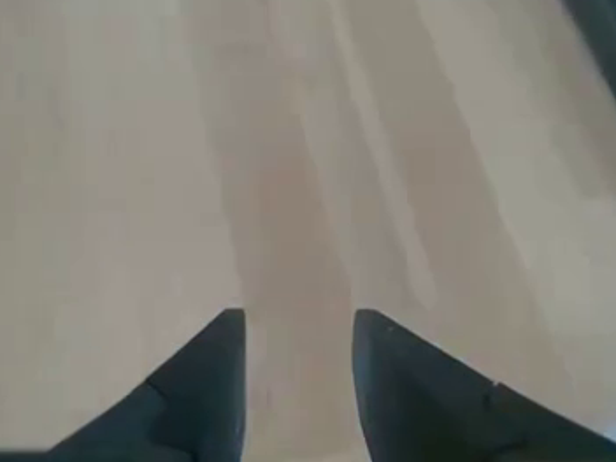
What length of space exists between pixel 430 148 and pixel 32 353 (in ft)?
0.735

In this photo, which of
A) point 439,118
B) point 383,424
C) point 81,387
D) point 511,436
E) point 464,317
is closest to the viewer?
point 511,436

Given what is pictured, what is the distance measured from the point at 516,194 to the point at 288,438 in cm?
17.8

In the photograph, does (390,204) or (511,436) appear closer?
(511,436)

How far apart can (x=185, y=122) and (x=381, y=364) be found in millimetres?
229

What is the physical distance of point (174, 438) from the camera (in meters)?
0.058

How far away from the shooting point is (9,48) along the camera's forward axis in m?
0.283

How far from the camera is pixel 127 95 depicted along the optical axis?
288 mm

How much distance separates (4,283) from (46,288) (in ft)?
0.061

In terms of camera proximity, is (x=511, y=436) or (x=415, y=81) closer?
(x=511, y=436)

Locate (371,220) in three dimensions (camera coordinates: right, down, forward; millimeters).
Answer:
(31, -5, 291)

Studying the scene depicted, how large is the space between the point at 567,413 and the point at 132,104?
0.257m

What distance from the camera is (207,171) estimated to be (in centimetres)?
28.1

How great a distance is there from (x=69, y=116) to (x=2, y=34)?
0.063 m

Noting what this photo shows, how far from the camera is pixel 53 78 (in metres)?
0.282

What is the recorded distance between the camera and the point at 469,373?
79 millimetres

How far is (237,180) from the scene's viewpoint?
0.283 meters

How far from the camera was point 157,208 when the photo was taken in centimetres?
26.7

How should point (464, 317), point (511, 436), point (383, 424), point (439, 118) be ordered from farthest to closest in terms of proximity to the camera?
1. point (439, 118)
2. point (464, 317)
3. point (383, 424)
4. point (511, 436)

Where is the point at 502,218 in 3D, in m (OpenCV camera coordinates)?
(0.100, -0.006, 0.310)

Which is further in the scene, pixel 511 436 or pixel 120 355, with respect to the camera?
pixel 120 355

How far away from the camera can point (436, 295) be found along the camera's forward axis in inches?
11.13

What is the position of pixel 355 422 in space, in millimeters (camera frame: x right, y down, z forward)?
(20, 83, 248)
